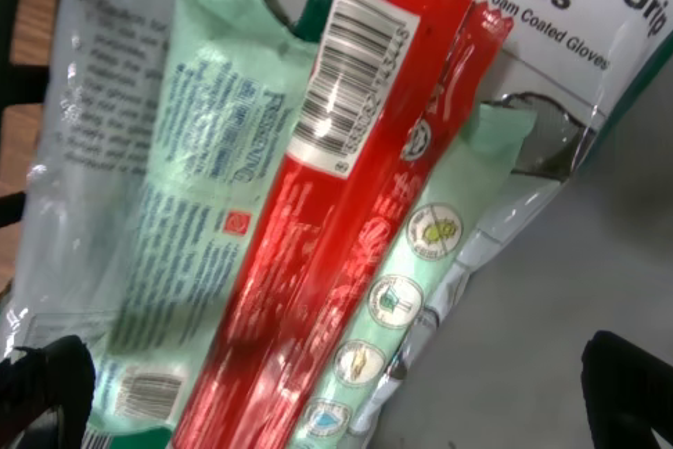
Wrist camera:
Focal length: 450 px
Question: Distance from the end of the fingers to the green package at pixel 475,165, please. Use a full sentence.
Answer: The separation between the fingertips and the green package at pixel 475,165 measures 0.05 m.

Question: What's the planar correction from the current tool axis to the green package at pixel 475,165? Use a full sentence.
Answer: In the tool frame, pointing the fingers straight at the green package at pixel 475,165 calls for a shift of 0.03 m to the right and 0.04 m up.

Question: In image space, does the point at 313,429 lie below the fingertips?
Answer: Yes.

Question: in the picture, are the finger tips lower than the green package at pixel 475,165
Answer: Yes.

